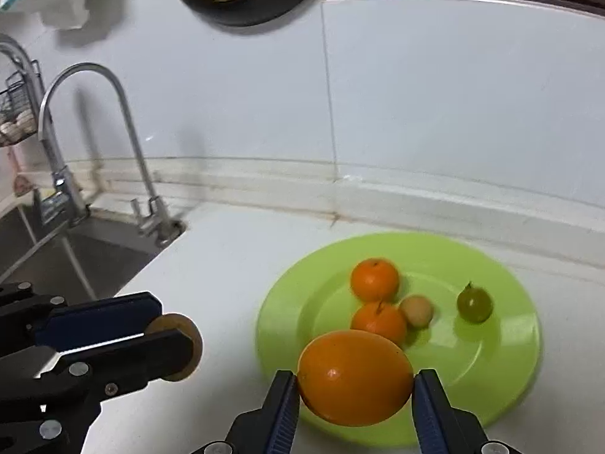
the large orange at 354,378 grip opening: 3.7cm
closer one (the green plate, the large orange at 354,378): The large orange
